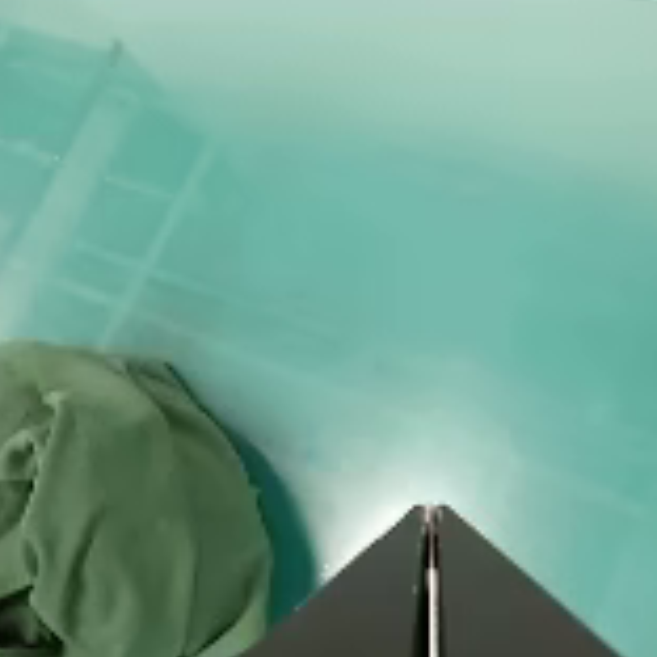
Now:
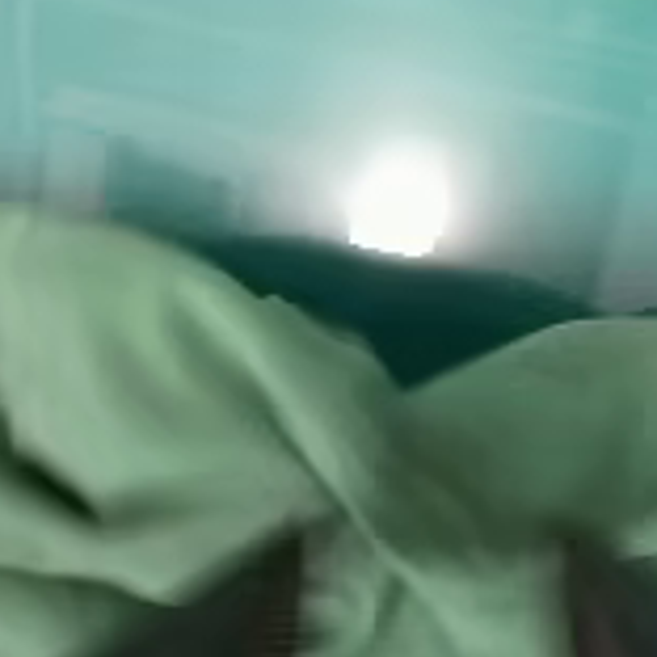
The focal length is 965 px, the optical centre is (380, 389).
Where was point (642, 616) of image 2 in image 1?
on the gripper
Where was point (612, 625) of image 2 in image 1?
on the gripper
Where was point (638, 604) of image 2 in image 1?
on the gripper
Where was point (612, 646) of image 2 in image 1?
on the gripper
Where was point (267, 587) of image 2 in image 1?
on the gripper
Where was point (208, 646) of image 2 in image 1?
on the gripper
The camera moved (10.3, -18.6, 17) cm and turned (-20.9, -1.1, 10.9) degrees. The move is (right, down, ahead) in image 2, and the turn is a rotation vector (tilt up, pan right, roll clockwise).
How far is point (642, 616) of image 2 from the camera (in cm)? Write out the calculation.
Same point in image 1: it moves with the camera, so can't triangulate
Depth ≈ 12.7 cm
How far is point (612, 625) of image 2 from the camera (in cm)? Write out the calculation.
Same point in image 1: it moves with the camera, so can't triangulate
Depth ≈ 13.4 cm
